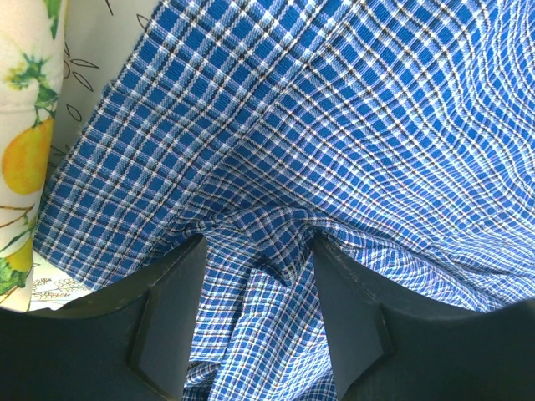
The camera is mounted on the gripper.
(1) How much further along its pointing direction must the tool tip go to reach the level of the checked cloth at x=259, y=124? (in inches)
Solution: 0.5
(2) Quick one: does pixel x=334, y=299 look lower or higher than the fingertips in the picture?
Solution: lower
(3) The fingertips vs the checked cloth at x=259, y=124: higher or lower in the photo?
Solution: lower
